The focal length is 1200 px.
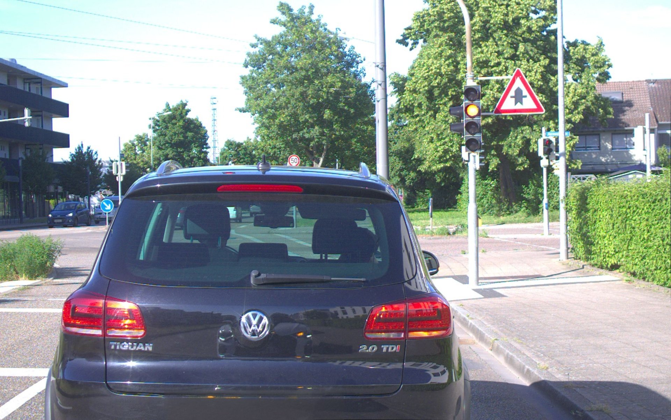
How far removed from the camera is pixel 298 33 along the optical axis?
68.7 metres

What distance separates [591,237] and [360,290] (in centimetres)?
1795

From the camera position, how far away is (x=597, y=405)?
8.28 meters

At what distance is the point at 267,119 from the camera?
6825cm

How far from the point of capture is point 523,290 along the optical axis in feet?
61.0

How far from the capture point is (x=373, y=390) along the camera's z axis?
4631 mm

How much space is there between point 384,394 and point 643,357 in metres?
6.35

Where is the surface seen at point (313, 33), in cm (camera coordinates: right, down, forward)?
(-111, -947, 6643)

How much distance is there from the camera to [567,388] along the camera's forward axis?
9060mm

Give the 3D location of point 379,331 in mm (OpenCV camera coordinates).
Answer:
(184, 494, 4750)

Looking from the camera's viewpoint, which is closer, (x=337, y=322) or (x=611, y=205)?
(x=337, y=322)

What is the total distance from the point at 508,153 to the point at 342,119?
1867 cm

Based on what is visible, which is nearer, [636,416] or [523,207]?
[636,416]

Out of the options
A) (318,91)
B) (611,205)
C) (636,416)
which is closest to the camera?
(636,416)

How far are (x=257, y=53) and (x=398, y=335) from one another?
65504 millimetres

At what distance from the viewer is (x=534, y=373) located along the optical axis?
10.0m

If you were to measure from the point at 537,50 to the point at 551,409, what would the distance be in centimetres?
4174

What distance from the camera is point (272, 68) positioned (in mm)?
69394

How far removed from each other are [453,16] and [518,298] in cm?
3543

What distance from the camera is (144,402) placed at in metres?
4.62

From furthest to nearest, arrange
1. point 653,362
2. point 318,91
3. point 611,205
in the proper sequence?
point 318,91 > point 611,205 > point 653,362

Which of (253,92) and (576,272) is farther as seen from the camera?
(253,92)

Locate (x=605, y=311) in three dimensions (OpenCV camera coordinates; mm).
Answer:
(3294, 1267, 14477)
